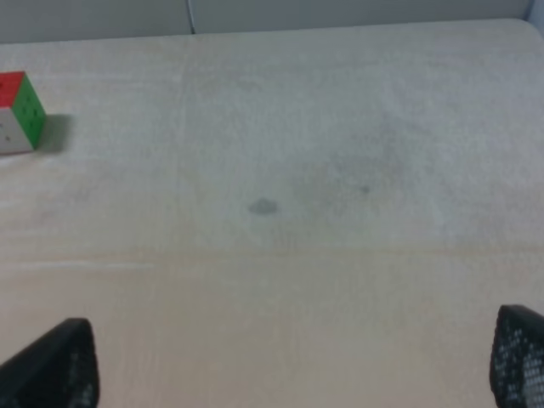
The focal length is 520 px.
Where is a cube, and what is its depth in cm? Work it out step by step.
Pixel: (19, 113)
Edges: (23, 71), (23, 152)
Size in the image = 152 - 71 = 81 px
Physical size ≈ 8.0 cm
Depth = focal length * physical size / size in the image = 520 * 8.0 / 81 = 51.4 cm
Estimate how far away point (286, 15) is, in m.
0.670
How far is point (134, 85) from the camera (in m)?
0.601
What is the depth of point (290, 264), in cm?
43.1
